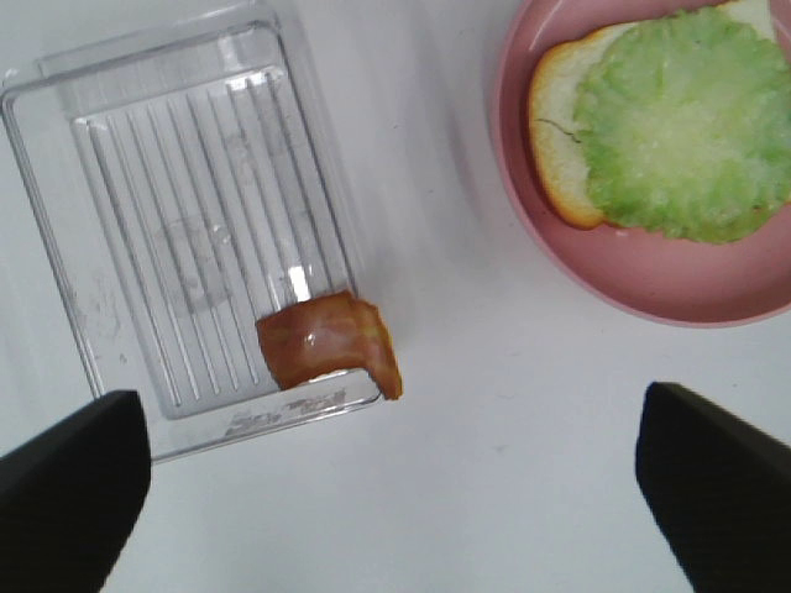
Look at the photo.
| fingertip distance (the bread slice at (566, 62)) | 25 centimetres |
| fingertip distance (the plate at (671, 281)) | 26 centimetres |
